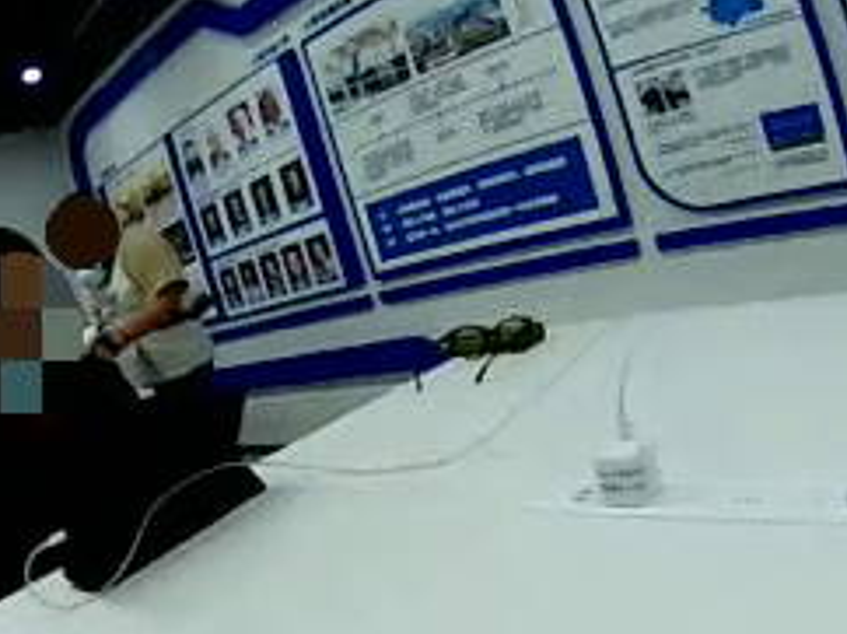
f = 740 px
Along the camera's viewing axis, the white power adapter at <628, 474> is 463mm out.
